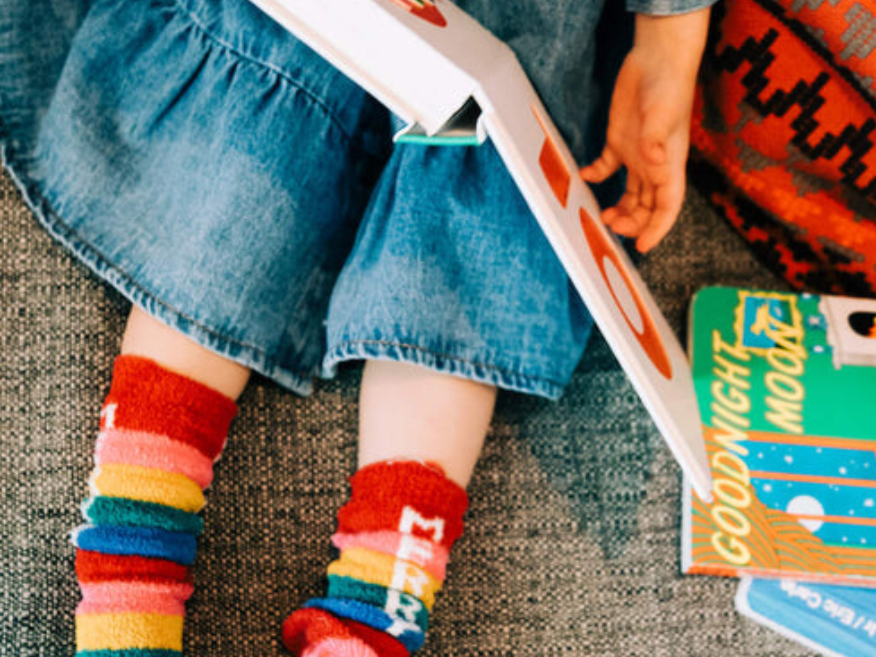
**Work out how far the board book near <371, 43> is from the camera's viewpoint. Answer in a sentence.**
The camera's distance to the board book near <371, 43> comes out to 25.4 inches.

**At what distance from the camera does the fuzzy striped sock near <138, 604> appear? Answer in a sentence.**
Along the camera's viewing axis, the fuzzy striped sock near <138, 604> is 29.9 inches out.

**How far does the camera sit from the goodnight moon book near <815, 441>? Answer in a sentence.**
Looking through the camera, the goodnight moon book near <815, 441> is about 33.8 inches away.

